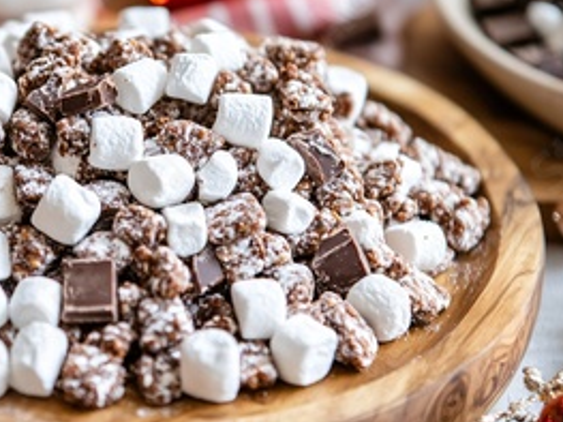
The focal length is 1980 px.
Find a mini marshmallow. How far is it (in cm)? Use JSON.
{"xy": [210, 365], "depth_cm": 38.6}
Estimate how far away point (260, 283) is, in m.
0.400
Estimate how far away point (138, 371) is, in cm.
39.3
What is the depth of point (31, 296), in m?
0.396
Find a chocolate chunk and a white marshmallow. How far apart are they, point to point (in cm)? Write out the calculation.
Chocolate chunk: at (339, 262), depth ~ 41.0 cm
White marshmallow: at (37, 358), depth ~ 38.8 cm
Difference across the image ~ 6.4 cm
Depth difference = 41.0 - 38.8 = 2.2 cm
Distance = sqrt(difference across the image**2 + depth difference**2) = sqrt(6.4**2 + 2.2**2) = 6.8 cm
